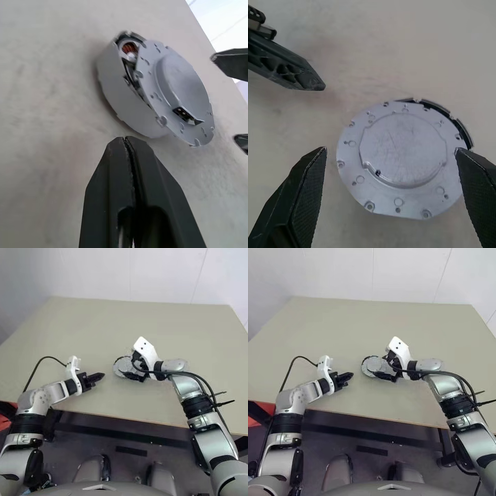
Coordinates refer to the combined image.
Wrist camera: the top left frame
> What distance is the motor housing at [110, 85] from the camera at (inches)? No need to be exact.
7 inches
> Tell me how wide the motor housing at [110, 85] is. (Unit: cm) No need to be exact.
12 centimeters
